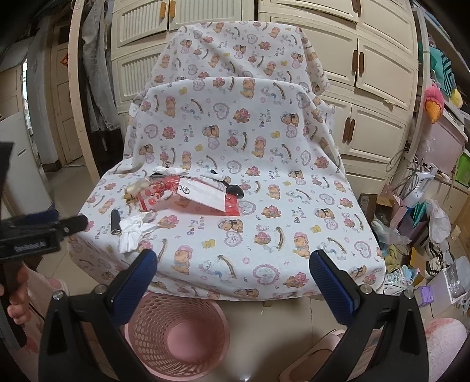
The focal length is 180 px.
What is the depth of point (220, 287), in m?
0.228
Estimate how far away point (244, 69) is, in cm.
41.6
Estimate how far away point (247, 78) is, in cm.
29.2
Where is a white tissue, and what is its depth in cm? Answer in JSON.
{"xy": [134, 227], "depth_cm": 23.3}
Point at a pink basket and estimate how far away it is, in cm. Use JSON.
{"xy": [180, 337], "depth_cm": 42.9}
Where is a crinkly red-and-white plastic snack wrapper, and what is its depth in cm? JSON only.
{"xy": [191, 189], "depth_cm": 26.2}
